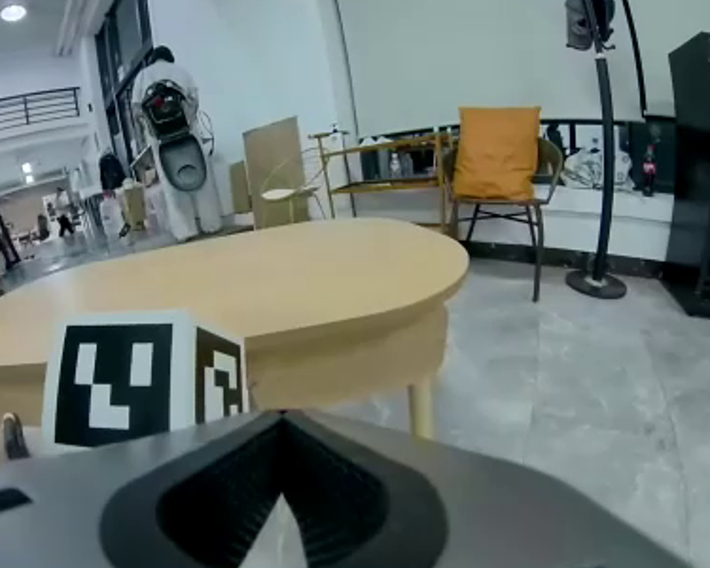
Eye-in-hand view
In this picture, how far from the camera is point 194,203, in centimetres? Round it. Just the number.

196

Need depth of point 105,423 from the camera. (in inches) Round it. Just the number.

3

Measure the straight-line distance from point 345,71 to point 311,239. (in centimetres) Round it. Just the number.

184

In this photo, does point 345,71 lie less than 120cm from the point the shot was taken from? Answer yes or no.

no

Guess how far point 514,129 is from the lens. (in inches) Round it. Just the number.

48

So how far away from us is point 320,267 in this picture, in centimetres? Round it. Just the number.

38

